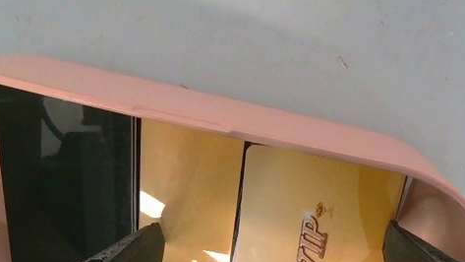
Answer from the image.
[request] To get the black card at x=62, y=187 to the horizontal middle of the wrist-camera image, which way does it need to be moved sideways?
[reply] Right.
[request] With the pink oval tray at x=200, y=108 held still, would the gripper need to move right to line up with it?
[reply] No.
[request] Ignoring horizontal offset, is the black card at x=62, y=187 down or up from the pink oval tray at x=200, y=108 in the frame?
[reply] Down.
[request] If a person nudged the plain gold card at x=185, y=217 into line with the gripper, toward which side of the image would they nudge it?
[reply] Right.
